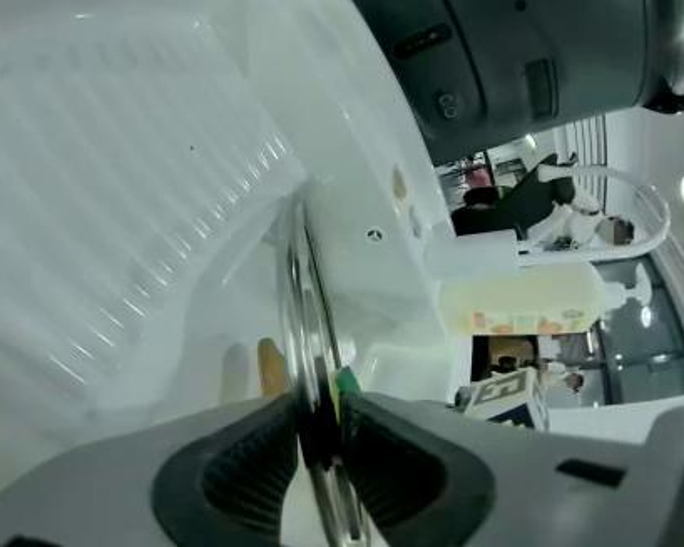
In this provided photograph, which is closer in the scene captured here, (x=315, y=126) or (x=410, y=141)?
(x=315, y=126)

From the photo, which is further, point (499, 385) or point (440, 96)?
point (440, 96)

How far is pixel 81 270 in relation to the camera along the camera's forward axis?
6.9 cm

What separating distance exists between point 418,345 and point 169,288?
0.400m

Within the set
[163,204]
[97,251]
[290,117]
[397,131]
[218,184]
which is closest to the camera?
[97,251]

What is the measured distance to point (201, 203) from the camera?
0.417ft

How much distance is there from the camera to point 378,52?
22.0cm

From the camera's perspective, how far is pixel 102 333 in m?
0.074

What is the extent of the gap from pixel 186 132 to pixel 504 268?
13.36 inches

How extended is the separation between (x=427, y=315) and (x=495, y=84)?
0.382 metres

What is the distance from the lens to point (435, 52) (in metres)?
0.294

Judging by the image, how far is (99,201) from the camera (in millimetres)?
76

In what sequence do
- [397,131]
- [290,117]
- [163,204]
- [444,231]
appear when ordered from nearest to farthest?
[163,204] < [290,117] < [397,131] < [444,231]

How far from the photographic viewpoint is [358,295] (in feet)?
1.189

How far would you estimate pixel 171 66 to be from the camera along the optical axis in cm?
10.7

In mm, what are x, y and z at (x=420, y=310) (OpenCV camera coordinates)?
(114, 53, 359)

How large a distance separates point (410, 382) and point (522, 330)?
19.6 cm

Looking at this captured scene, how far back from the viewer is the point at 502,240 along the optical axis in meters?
0.273

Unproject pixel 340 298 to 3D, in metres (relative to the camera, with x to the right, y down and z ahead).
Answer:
(-0.002, 0.038, 0.373)

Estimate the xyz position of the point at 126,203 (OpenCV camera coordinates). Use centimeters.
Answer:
(-9.7, -3.2, 8.7)

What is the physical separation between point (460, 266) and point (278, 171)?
241 mm

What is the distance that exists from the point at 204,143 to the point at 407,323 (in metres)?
0.355

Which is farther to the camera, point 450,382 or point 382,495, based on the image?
point 450,382
